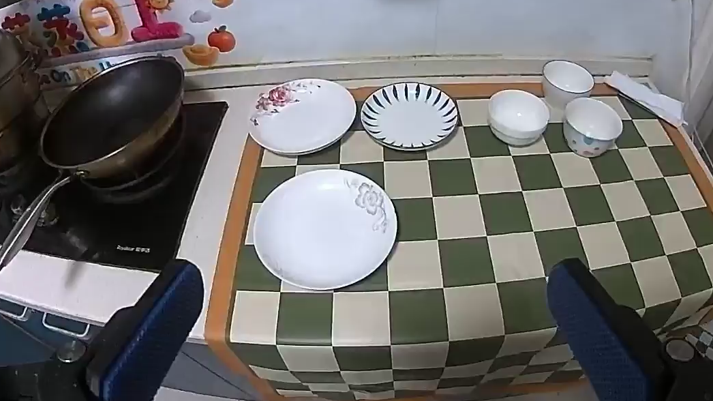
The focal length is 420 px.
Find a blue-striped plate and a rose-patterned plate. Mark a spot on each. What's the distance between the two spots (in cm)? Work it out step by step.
Blue-striped plate: pixel (410, 115), depth ≈ 79.3 cm
Rose-patterned plate: pixel (302, 115), depth ≈ 80.6 cm
Gap across the image ≈ 20.6 cm
Depth gap = 80.6 - 79.3 = 1.3 cm
Distance = √(gap across the image² + depth gap²) = √(20.6² + 1.3²) = 20.6 cm
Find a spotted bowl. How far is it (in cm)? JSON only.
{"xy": [592, 125], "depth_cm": 67.5}
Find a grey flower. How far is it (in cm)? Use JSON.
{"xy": [371, 197], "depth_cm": 63.8}
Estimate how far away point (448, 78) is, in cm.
86.9
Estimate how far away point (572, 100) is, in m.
0.75
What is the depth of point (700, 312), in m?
0.52
